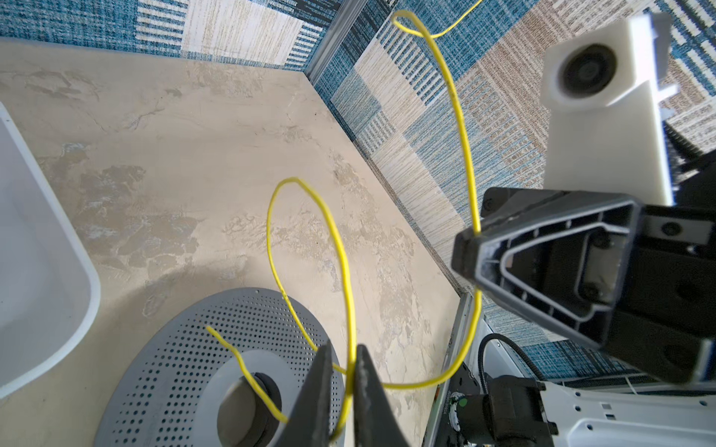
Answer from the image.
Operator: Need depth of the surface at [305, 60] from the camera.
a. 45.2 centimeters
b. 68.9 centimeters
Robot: b. 68.9 centimeters
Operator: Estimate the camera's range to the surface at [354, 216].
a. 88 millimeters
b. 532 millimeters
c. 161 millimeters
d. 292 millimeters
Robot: b. 532 millimeters
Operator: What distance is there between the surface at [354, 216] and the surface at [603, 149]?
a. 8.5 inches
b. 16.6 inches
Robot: b. 16.6 inches
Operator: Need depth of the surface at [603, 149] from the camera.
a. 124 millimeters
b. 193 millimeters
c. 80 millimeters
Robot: a. 124 millimeters
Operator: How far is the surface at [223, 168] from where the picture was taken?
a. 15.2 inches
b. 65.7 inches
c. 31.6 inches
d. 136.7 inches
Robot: a. 15.2 inches
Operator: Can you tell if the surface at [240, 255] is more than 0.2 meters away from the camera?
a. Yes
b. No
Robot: a. Yes
